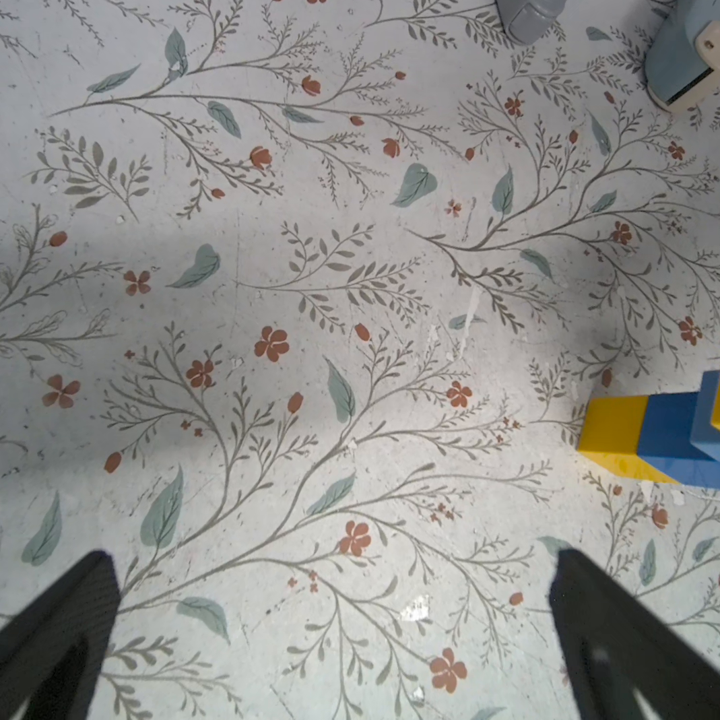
To face the light-blue stapler head-on, the hand should translate twenty-four centimetres right and ten centimetres up.
To be level with the light-blue stapler, the gripper must still advance twenty-eight centimetres.
